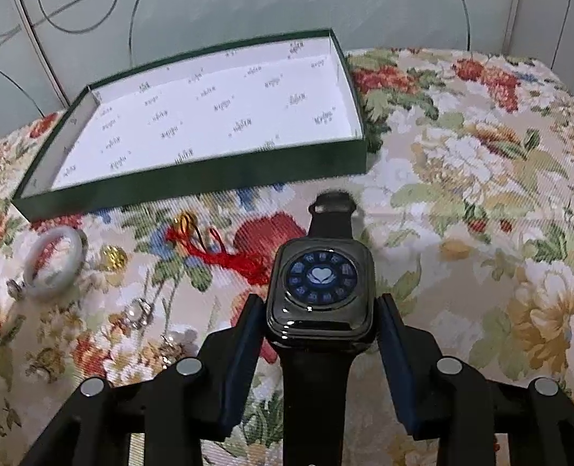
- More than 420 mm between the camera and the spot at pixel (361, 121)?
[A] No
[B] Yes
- A
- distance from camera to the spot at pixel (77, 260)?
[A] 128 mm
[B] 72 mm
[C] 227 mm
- C
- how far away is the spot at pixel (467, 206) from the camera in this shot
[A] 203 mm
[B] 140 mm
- A
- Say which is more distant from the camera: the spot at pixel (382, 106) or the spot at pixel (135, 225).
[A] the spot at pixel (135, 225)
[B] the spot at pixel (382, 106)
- B
